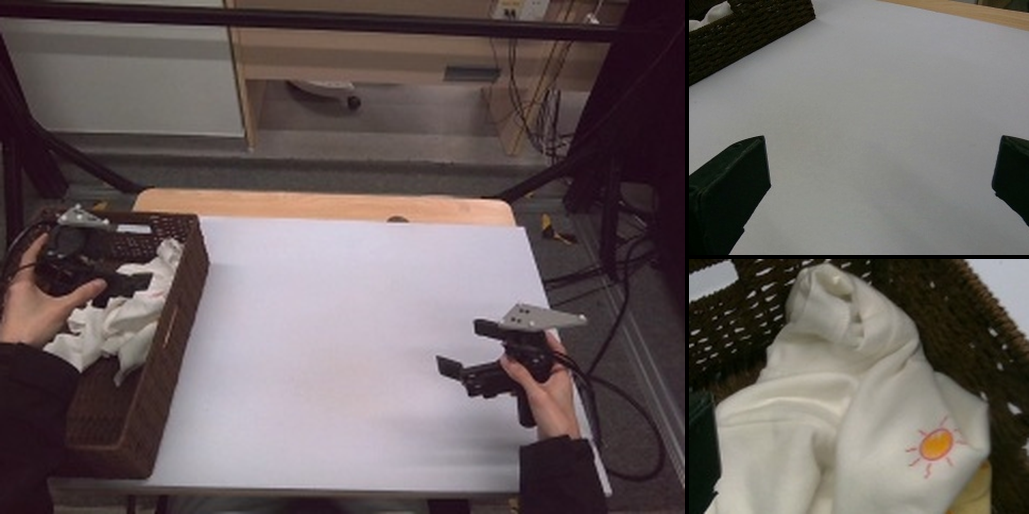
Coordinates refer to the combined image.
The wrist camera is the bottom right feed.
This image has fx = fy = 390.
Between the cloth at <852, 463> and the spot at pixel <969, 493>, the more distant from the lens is the spot at pixel <969, 493>.
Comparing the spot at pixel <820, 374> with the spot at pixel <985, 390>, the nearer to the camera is the spot at pixel <985, 390>.
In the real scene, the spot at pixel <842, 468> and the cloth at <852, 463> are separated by 0.005 metres, point to point.
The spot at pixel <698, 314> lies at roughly 0.217 metres from the camera.
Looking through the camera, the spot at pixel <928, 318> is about 0.203 metres away.
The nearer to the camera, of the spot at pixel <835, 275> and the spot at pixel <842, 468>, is the spot at pixel <842, 468>.
